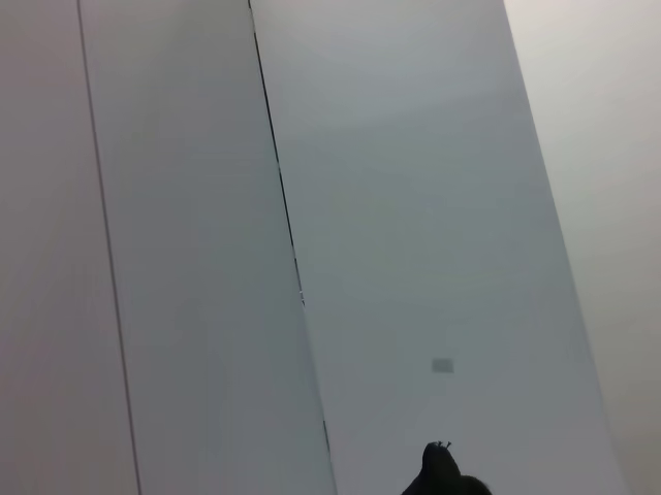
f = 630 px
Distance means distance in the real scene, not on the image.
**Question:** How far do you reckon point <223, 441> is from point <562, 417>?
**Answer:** About 17.7in.

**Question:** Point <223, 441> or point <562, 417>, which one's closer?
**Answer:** Point <223, 441>.

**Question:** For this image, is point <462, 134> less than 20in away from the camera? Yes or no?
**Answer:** No.

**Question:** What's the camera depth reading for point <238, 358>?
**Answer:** About 30.1in.

